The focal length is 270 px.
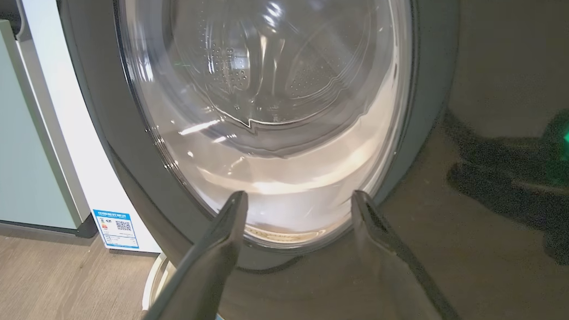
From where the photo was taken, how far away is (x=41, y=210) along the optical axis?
1.698 feet

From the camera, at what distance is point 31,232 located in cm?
63.1

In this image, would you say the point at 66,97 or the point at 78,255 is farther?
the point at 78,255

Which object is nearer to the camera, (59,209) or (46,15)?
(46,15)

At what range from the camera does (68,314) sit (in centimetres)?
50.2

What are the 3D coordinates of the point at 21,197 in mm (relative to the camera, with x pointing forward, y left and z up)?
(497, 483, -69)

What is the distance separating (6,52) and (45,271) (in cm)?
45.5

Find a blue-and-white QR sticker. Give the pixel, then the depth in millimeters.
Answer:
[116,230], 549 millimeters

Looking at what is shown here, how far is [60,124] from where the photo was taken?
0.41m

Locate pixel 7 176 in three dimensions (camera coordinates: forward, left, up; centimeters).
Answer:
(46.6, 48.0, -2.9)

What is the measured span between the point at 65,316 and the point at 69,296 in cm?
4.1

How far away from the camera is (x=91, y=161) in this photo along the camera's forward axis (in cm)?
44.5

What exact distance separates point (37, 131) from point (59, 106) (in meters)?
0.07

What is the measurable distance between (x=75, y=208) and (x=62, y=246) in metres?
0.17

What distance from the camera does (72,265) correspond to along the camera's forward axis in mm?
583

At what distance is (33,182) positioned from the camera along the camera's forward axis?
18.63 inches

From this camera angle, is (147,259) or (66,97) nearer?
(66,97)

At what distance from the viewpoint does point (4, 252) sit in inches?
23.12
